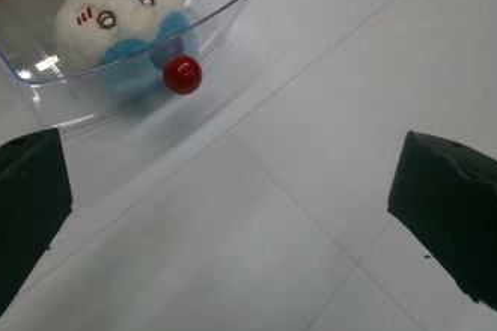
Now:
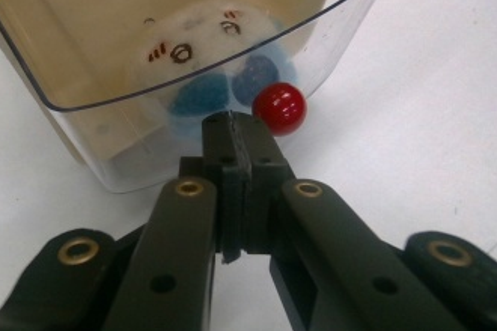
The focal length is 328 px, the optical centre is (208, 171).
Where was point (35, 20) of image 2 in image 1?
out of view
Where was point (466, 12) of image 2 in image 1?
out of view
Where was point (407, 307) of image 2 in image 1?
on the gripper
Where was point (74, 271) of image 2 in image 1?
on the gripper
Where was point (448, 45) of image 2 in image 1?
out of view
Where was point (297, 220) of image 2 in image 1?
on the gripper
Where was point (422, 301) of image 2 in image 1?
on the gripper
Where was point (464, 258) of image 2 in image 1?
on the gripper
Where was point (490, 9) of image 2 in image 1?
out of view
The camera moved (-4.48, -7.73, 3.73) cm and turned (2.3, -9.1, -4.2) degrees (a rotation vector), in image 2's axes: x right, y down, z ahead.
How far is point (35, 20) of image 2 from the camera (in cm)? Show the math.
Same point in image 1: out of view, so can't triangulate
Depth ~ 16.4 cm
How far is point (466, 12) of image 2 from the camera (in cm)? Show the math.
Same point in image 1: out of view, so can't triangulate
Depth ~ 20.8 cm
